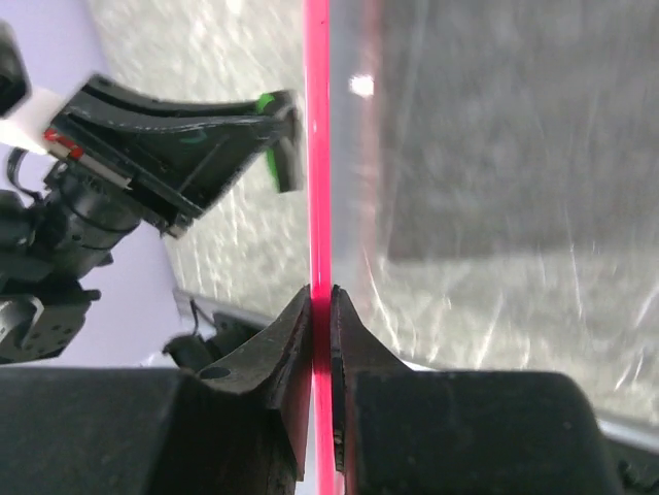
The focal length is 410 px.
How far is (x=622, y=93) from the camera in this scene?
9.59 inches

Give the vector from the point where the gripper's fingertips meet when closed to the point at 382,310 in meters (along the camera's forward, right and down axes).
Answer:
(0.306, 0.056, 0.055)

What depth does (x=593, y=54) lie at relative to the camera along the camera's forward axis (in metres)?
0.247

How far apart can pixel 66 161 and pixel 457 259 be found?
0.302m

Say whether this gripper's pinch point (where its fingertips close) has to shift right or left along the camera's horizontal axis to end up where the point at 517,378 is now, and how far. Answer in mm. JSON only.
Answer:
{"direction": "right", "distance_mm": 20}

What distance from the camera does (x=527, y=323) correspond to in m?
0.336

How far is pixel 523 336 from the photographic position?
343 millimetres

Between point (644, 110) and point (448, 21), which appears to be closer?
point (644, 110)

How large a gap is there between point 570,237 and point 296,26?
1.067 feet

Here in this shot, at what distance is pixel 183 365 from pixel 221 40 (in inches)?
17.79

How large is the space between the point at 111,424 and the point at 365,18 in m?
0.387

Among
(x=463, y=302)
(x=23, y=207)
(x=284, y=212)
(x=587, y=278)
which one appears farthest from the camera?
(x=284, y=212)

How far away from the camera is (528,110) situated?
0.283 metres

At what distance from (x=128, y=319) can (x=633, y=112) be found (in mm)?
909

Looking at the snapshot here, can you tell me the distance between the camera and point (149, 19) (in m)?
0.609

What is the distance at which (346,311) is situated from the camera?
116 millimetres

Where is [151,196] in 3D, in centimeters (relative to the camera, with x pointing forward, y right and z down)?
(25.9, -12.0, -3.2)

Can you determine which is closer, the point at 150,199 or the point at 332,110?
the point at 150,199

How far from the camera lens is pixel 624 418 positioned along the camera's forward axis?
0.305 metres

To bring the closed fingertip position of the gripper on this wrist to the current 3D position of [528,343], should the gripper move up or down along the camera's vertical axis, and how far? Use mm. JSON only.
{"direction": "down", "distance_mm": 65}

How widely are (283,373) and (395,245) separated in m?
0.344

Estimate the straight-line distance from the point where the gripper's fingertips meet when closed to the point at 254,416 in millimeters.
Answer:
103

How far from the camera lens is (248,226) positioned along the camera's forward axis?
1.966ft

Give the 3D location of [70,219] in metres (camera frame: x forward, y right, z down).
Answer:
(0.269, -0.180, -0.018)

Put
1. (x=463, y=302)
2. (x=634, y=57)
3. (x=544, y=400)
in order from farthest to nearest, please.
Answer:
(x=463, y=302)
(x=634, y=57)
(x=544, y=400)

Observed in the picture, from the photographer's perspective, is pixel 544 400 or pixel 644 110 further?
pixel 644 110

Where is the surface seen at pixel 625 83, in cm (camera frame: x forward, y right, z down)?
(24.1, 17.4, -9.8)
